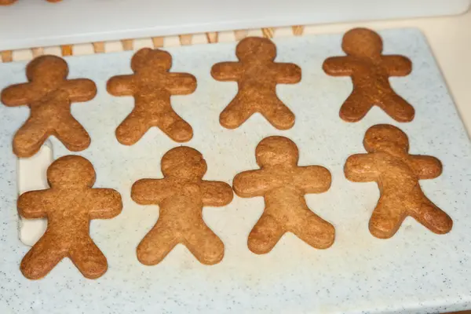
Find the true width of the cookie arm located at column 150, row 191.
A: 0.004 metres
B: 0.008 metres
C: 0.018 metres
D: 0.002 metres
C
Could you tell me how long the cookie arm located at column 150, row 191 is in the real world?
0.030 metres.
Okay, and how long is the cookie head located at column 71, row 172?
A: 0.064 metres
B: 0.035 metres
B
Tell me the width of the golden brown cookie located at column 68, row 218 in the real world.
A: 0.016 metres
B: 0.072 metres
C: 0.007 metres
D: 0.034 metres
B
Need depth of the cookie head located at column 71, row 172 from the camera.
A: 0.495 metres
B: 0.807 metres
B
